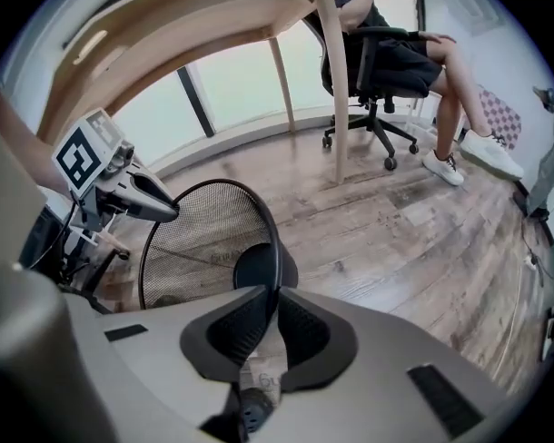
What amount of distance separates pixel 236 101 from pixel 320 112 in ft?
2.403

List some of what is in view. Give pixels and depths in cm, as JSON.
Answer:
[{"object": "wooden-legged table", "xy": [340, 103], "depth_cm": 32.3}]

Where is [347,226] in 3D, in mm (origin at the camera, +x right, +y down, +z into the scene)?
(247, 17, 452)

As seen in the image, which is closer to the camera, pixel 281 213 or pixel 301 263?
pixel 301 263

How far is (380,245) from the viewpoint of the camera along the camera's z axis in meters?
0.389

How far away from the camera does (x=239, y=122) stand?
3.574 ft

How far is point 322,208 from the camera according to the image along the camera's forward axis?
51.2 centimetres

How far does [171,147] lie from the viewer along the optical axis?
40.88 inches

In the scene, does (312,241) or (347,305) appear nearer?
(347,305)

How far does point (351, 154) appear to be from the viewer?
0.686 meters

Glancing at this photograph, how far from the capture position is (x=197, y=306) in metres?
0.068

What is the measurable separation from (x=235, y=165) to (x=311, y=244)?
0.666 m

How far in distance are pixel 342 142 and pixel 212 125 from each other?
3.775 ft

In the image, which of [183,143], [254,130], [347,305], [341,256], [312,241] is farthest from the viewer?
[183,143]

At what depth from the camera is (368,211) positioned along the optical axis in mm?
470

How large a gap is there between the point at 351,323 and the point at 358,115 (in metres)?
1.132

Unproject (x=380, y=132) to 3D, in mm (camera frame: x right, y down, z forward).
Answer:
(577, -495, 585)

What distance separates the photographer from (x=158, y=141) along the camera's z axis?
941 mm
